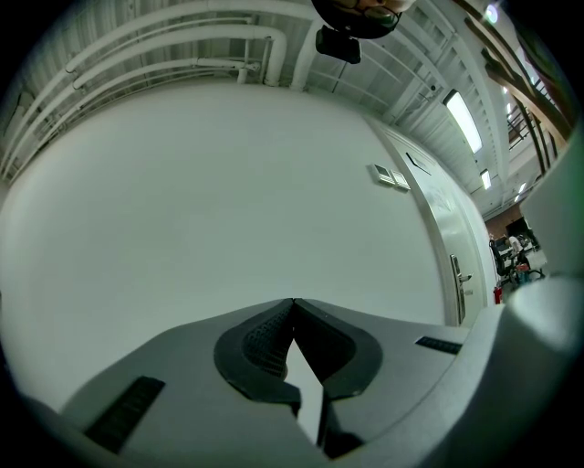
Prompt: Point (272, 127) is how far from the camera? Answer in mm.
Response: about 388 mm

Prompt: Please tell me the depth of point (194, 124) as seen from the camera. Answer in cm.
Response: about 32.2 cm

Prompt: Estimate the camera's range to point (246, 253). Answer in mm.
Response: about 222 mm

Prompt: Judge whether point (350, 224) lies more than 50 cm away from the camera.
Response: no

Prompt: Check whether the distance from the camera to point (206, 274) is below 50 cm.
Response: yes

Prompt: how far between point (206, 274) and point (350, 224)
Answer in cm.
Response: about 30.7 cm

